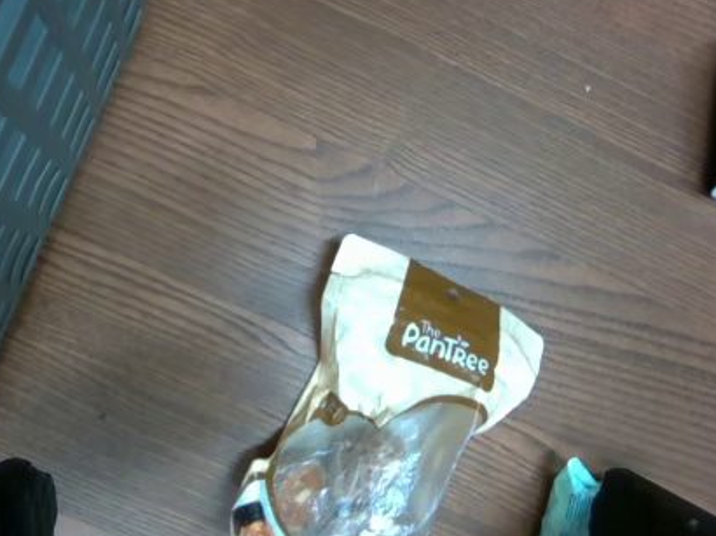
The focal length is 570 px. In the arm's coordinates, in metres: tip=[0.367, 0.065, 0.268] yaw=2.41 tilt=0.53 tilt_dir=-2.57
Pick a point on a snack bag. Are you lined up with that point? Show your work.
Snack bag: at (430, 355)
Where the gripper would land: (251, 367)
Offset right in the picture ≈ 0.102 m
Offset up in the picture ≈ 0.011 m
Picture right, in the arm's axes = (cos(yaw), sin(yaw)) = (cos(2.41), sin(2.41)) = (-0.744, 0.668)
Picture up, in the arm's axes = (-sin(yaw), cos(yaw)) = (-0.668, -0.744)
Move = offset right × picture right + offset up × picture up = 0.102 × (-0.744, 0.668) + 0.011 × (-0.668, -0.744) = (-0.083, 0.060) m
New position = tip + move = (0.367, 0.065) + (-0.083, 0.060) = (0.284, 0.125) m
Length of the move = √((-0.083)² + 0.060²) = 0.102 m
Lined up (within 0.02 m)? 0.102 ≥ 0.02, so no
